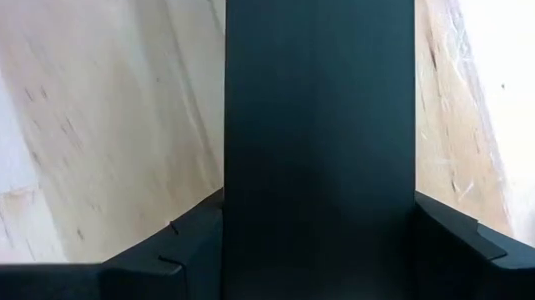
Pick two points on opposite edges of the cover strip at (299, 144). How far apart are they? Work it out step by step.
Physical size ≈ 4.7 cm
Edges: (225, 144), (414, 144)
Apparent size = 414 − 225 = 189 px
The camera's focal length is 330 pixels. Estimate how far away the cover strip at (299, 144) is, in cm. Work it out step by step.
Depth = focal length × physical size / apparent size = 330 × 4.7 / 189 = 8.2 cm
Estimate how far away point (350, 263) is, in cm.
8.0
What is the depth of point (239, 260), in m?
0.08
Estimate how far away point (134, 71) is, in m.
0.13
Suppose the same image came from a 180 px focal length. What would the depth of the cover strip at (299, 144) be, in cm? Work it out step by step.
Depth = focal length × physical size / apparent size = 180 × 4.7 / 189 = 4.5 cm
